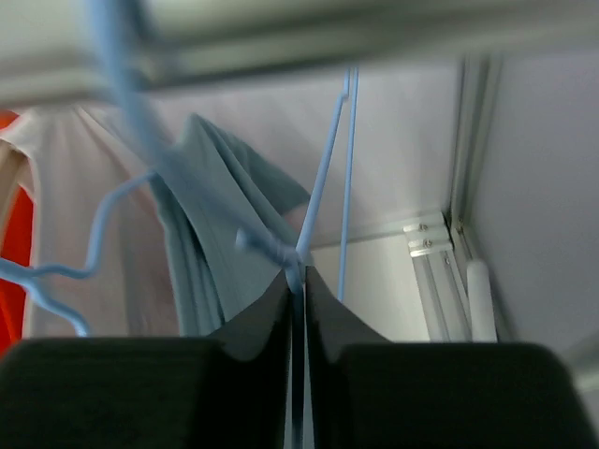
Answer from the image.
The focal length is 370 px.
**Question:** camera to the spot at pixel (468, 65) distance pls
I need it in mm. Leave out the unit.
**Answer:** 352

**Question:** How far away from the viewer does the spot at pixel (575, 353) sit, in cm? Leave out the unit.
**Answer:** 30.5

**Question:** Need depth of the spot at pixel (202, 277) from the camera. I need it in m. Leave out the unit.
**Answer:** 0.211

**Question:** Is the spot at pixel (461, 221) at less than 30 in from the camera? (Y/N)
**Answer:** Y

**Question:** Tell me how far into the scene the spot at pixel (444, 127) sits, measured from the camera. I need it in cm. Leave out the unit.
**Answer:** 43.8

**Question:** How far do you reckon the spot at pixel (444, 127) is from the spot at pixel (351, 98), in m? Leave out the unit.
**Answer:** 0.129

